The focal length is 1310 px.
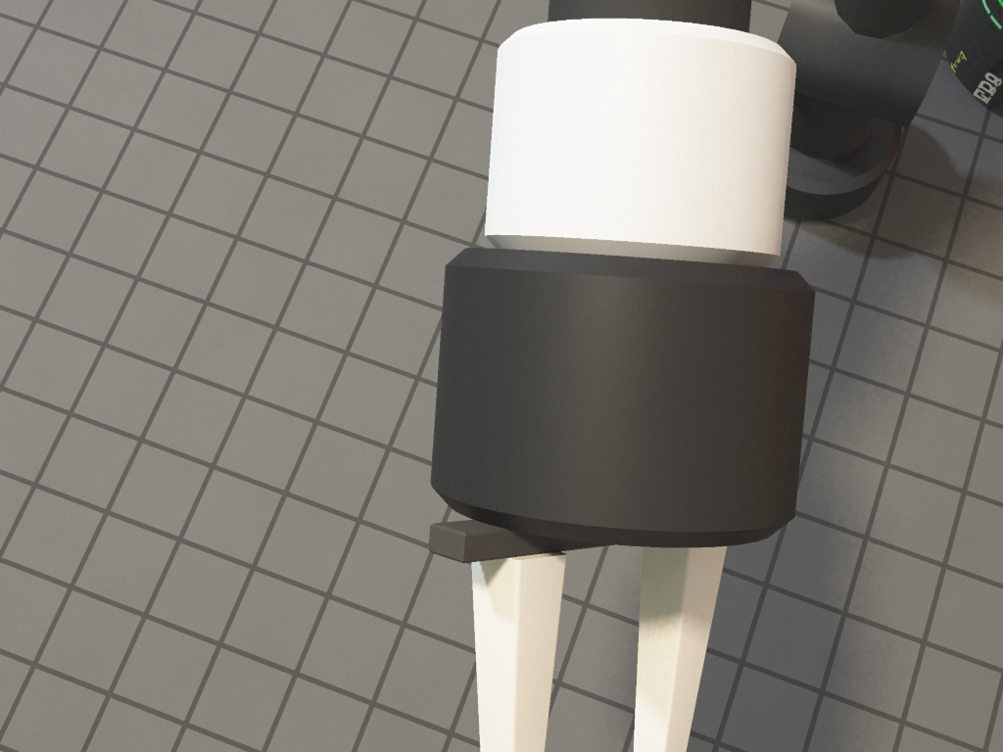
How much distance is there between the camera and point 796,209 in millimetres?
597

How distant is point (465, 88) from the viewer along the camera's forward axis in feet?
2.072

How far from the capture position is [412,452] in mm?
575

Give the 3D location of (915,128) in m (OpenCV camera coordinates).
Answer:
(0.197, -0.118, 0.625)

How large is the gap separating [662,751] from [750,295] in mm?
115

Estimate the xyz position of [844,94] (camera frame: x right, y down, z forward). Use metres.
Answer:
(0.136, -0.111, 0.518)

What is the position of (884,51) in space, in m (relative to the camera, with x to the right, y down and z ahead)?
(0.146, -0.124, 0.500)

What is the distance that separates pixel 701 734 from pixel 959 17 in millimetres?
349

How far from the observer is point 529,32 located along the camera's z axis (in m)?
0.263

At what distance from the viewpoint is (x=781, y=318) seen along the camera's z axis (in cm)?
25.6

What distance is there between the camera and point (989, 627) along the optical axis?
551mm

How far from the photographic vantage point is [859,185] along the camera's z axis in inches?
22.85

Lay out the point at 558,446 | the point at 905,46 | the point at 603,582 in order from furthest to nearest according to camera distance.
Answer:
the point at 603,582
the point at 905,46
the point at 558,446

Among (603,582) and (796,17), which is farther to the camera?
(603,582)

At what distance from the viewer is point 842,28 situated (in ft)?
1.645

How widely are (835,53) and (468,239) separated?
0.611 ft

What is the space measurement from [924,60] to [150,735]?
407 mm

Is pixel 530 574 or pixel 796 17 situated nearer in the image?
pixel 530 574

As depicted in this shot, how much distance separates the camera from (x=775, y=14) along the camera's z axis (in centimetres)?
64.5

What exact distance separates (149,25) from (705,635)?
465 mm

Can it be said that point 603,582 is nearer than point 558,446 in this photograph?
No

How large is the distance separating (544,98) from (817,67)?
0.286m

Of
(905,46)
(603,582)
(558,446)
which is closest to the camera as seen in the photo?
(558,446)
